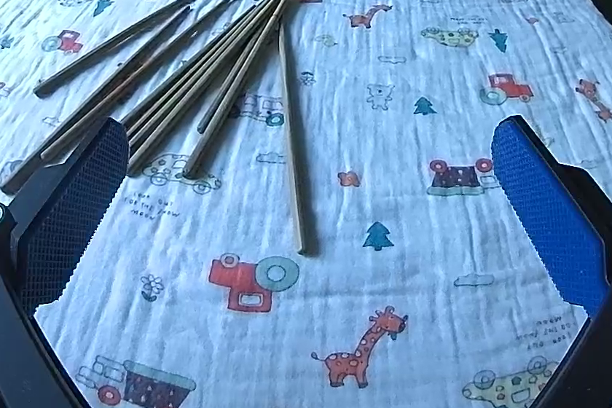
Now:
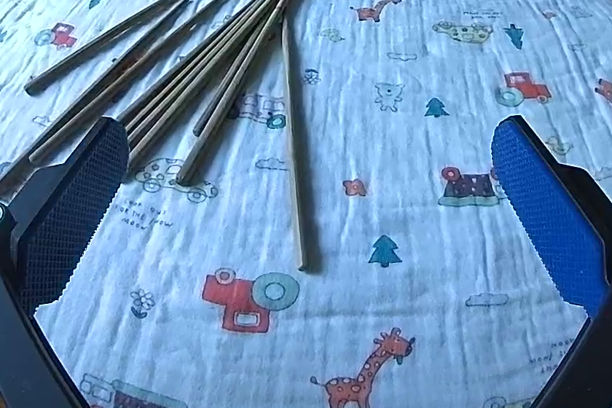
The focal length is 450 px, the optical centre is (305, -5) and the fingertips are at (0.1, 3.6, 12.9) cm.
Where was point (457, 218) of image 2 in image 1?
[444, 206]
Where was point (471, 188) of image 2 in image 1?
[457, 179]
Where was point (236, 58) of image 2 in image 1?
[236, 62]
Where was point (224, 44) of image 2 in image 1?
[225, 49]
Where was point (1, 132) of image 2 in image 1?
[12, 132]
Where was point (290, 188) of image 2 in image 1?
[289, 180]
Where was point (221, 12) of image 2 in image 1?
[221, 20]
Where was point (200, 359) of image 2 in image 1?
[207, 338]
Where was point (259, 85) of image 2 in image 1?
[258, 87]
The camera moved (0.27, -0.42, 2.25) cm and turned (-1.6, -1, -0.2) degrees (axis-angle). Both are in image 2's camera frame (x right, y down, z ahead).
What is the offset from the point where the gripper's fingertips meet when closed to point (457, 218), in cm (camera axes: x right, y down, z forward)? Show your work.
Same point in image 1: (444, 206)
Lens distortion: too large to triangulate
Depth by eye: about 21.2 cm
Right of the camera: about 8.2 cm
Down from the camera: about 12.0 cm
From the fingertips = (right, down, depth) - fingertips = (8.2, 12.0, 21.2) - (0.1, 3.6, 12.9) = (8.1, 8.4, 8.3) cm
Between the fingers? no
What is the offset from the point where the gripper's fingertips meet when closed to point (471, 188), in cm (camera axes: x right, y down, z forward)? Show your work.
Same point in image 1: (457, 179)
Lens distortion: too large to triangulate
Depth by eye: about 22.8 cm
Right of the camera: about 9.5 cm
Down from the camera: about 11.0 cm
From the fingertips = (right, down, depth) - fingertips = (9.5, 11.0, 22.8) - (0.1, 3.6, 12.9) = (9.4, 7.4, 9.9) cm
Between the fingers? no
